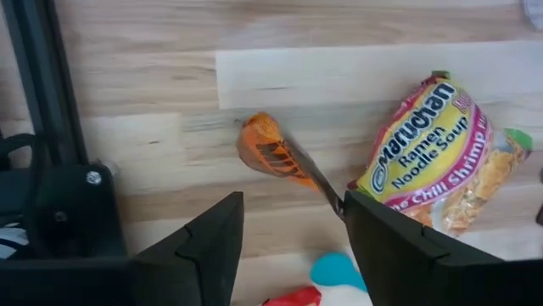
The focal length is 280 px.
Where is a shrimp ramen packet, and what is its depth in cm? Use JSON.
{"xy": [433, 153], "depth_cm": 19.8}
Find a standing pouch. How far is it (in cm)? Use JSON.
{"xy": [270, 153], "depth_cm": 18.5}
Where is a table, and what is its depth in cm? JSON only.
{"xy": [356, 77], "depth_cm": 22.3}
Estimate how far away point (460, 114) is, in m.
0.194
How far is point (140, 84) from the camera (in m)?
0.204
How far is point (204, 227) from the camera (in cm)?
7.3
